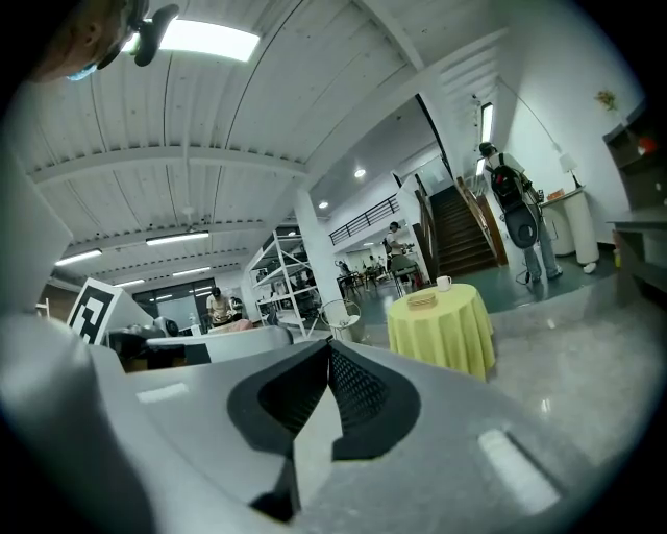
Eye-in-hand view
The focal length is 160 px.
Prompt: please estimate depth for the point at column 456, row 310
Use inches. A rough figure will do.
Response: ~24in

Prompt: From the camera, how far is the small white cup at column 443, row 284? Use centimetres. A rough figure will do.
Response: ~93cm

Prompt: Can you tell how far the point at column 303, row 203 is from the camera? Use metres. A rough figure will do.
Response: ~2.48m

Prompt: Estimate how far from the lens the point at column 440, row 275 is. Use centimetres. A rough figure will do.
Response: ~288cm

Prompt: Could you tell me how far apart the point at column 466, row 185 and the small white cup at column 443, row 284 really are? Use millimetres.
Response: ~4661mm

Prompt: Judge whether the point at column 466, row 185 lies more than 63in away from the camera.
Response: yes

